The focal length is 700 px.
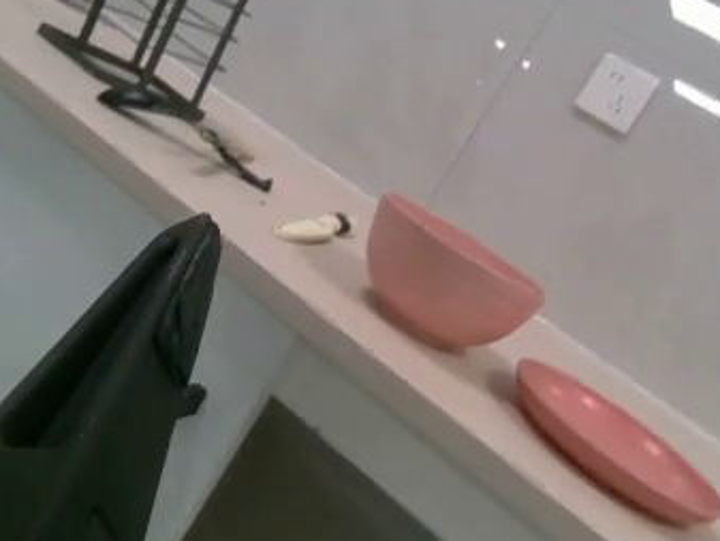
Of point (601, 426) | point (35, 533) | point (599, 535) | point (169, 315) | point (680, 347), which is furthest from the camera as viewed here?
point (680, 347)

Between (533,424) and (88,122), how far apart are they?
37.8 cm

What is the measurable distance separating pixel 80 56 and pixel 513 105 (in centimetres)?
56.6

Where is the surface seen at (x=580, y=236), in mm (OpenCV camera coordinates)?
(302, -47, 935)

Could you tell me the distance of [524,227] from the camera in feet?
3.21

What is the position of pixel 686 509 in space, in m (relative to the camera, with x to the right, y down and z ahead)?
(0.192, 0.142, 0.393)

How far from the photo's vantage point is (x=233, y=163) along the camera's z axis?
63.4 cm

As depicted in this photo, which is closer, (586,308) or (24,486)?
(24,486)

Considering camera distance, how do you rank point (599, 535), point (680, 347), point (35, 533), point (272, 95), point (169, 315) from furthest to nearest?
point (272, 95)
point (680, 347)
point (599, 535)
point (169, 315)
point (35, 533)

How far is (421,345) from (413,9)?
0.76 meters

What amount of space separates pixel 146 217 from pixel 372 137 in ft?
2.17

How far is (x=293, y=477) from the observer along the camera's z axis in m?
0.43

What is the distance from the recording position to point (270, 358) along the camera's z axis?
0.44 metres

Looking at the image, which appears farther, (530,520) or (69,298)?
(69,298)

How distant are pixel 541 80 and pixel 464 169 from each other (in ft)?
0.56

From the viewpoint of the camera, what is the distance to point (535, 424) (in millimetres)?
431

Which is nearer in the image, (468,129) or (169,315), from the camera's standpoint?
(169,315)

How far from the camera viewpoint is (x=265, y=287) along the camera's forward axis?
43.5 cm

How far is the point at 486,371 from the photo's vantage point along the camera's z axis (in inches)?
18.90

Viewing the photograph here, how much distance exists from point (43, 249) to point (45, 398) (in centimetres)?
50.3

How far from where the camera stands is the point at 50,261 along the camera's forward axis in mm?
540

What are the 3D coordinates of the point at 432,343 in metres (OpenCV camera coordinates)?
(0.049, 0.049, 0.470)

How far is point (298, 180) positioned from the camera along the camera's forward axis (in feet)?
2.49
